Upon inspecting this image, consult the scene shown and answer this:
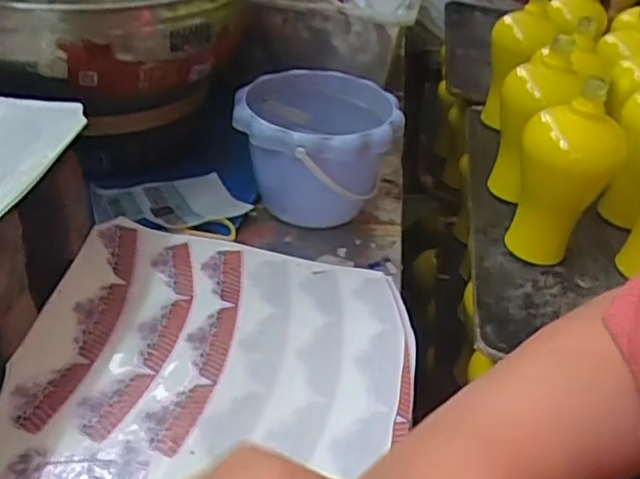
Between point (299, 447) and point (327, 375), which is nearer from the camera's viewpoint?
point (299, 447)

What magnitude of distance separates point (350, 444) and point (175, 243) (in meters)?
0.25

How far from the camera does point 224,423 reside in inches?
16.65

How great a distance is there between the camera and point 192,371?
0.46 metres

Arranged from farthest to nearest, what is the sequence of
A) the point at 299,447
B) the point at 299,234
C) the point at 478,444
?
the point at 299,234 > the point at 299,447 > the point at 478,444

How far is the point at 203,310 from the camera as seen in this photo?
0.51 m

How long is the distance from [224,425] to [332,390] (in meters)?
0.08

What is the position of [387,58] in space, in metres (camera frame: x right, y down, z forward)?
(0.084, -0.224, 0.778)

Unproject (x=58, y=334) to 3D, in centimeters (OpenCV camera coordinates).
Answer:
(-19.2, 7.0, 46.1)

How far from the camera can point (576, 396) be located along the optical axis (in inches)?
11.94

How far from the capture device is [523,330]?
637mm

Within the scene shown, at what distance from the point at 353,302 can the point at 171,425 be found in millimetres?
190

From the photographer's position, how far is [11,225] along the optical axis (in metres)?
0.41

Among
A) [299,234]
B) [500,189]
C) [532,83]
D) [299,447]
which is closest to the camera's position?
[299,447]

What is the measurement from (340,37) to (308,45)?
0.06 m

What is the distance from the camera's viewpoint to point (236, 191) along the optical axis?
0.65 m

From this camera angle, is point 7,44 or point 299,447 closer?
point 299,447

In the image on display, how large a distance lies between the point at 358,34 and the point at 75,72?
1.143ft

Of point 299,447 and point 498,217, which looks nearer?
point 299,447

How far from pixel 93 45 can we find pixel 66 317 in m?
0.21

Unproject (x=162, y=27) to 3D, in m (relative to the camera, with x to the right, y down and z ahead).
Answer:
(-0.131, -0.176, 0.521)

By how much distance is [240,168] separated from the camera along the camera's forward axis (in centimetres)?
63.7

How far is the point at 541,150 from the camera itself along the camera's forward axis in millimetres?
659
